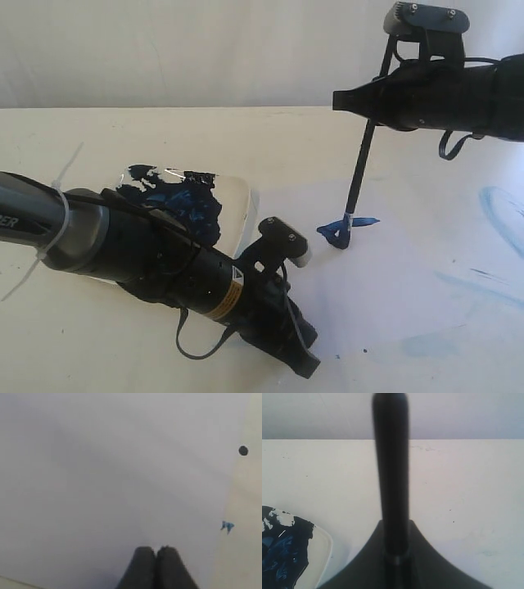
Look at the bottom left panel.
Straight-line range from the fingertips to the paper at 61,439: 0.055 meters.
